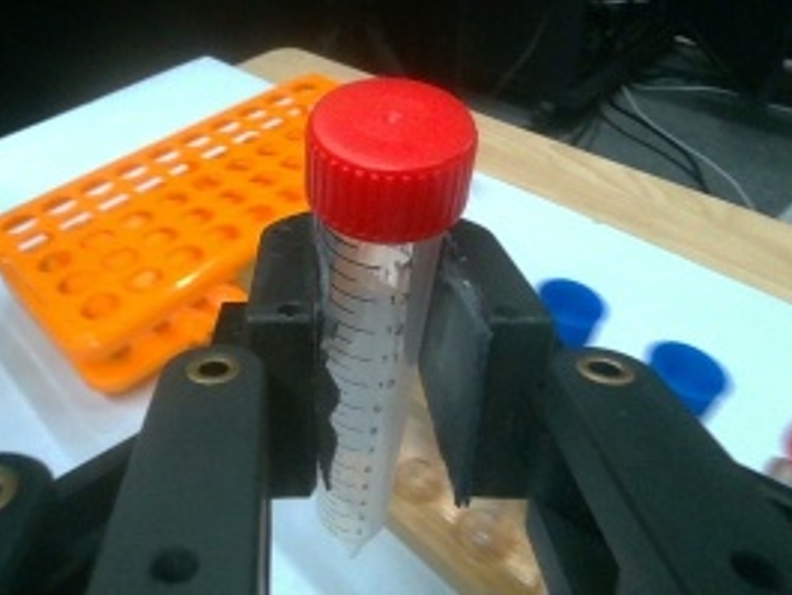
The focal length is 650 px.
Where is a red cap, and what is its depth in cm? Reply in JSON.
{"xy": [393, 139], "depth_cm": 6.3}
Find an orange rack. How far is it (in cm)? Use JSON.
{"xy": [121, 255], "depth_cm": 31.2}
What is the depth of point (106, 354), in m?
0.27
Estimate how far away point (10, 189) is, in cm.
45.8
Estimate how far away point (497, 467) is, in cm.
7.9
